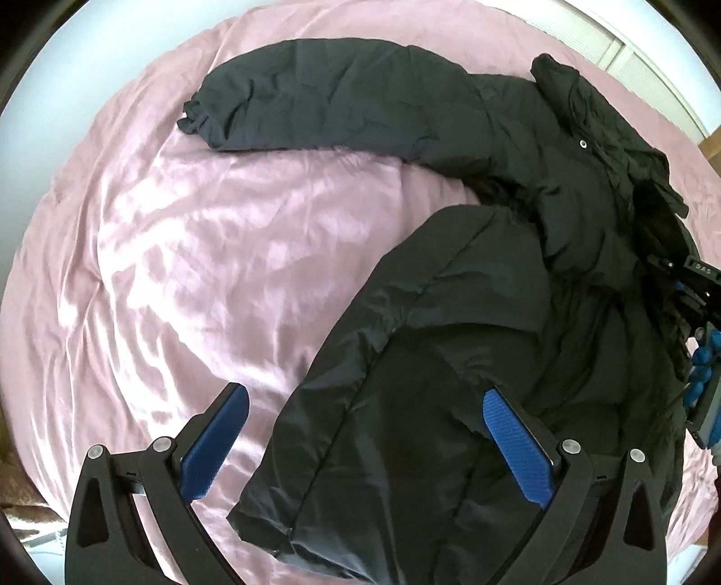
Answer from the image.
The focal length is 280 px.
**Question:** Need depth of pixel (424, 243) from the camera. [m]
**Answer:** about 0.174 meters

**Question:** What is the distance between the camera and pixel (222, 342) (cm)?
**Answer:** about 19.1 centimeters

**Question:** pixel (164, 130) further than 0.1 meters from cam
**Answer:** yes

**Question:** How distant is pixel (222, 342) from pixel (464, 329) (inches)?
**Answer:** about 6.8 inches

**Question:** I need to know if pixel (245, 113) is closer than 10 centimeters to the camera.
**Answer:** no

